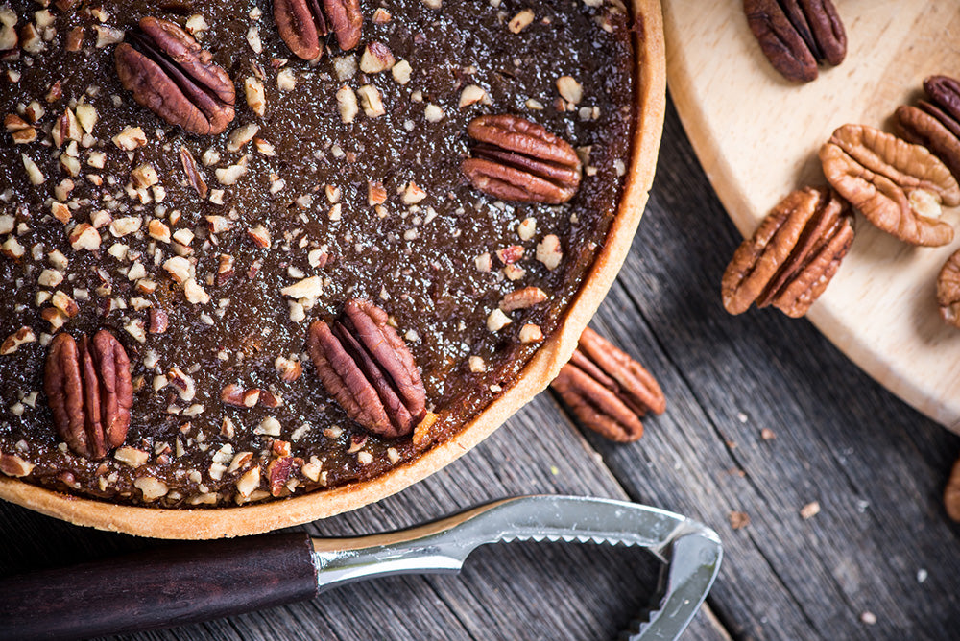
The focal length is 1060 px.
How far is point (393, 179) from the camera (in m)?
0.25
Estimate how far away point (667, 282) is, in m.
0.30
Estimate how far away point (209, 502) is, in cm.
24.5
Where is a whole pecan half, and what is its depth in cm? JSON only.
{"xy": [369, 369], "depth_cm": 24.3}
